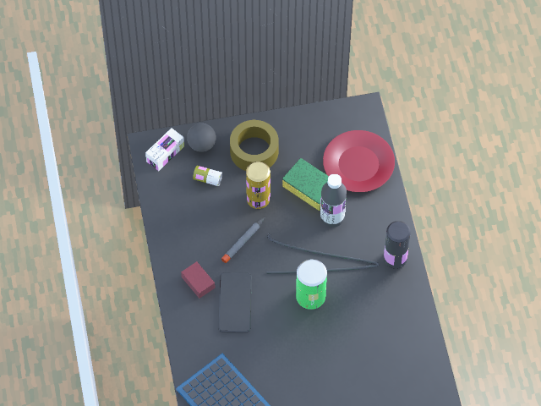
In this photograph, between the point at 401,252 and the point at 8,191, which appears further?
the point at 8,191

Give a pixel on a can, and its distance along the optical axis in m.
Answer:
(258,184), 4.493 m

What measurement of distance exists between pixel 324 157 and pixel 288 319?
414mm

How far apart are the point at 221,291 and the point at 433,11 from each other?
1792mm

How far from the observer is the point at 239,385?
14.331ft

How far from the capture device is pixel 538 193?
5690 mm

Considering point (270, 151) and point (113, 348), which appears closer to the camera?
point (270, 151)

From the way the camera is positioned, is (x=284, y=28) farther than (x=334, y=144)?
Yes

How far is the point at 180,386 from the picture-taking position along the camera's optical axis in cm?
436.7

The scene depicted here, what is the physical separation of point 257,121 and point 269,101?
26.26 inches

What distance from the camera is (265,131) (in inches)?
182.89

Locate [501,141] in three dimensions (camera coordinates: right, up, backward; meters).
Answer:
(0.663, 0.176, -5.772)

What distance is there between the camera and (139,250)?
5598 millimetres

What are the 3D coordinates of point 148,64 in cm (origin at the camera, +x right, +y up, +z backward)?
(-30.7, 34.7, -505.0)

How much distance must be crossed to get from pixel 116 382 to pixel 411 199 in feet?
3.246

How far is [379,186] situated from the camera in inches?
181.35

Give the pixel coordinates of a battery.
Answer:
(207, 175)

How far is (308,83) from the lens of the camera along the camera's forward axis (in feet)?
17.305

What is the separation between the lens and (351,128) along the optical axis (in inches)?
185.13
